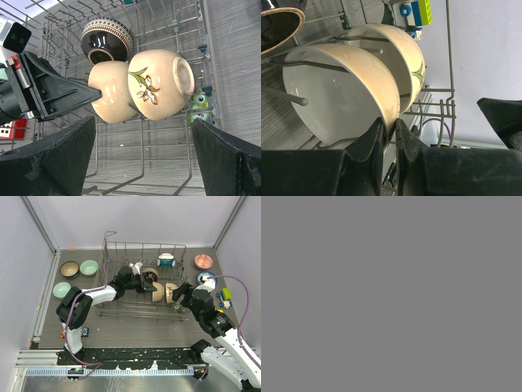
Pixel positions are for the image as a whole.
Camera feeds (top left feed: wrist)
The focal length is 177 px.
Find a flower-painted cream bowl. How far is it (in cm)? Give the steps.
Pixel: (155, 83)
Opposite edges: (152, 49), (169, 116)
Apparent span = sqrt((169 - 152)**2 + (116 - 49)**2) = 69 px
Physical span ~ 10.3 cm
Distance from the camera = focal length * physical span / apparent span = 177 * 10.3 / 69 = 26.4 cm
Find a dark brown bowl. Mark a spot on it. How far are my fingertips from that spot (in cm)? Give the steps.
Where the fingertips would meet: at (143, 121), depth ~ 14.9 cm
Dark brown bowl: at (107, 38), depth ~ 33.2 cm
Forward = object depth - fingertip depth = 33.2 - 14.9 = 18.3 cm
Right of the fingertips ~ -7.1 cm
Down from the fingertips ~ -13.3 cm
Total distance = sqrt(forward**2 + right**2 + down**2) = sqrt(18.3**2 + (-7.1)**2 + (-13.3)**2) = 23.7 cm
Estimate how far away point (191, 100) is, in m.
0.339
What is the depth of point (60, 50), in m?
0.546
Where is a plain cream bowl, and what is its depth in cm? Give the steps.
Pixel: (112, 96)
Opposite edges: (105, 61), (116, 123)
Apparent span = sqrt((116 - 105)**2 + (123 - 61)**2) = 63 px
Physical span ~ 10.3 cm
Distance from the camera = focal length * physical span / apparent span = 177 * 10.3 / 63 = 28.9 cm
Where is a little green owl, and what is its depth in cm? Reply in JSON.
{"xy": [199, 102], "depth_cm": 32.6}
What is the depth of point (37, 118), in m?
0.246
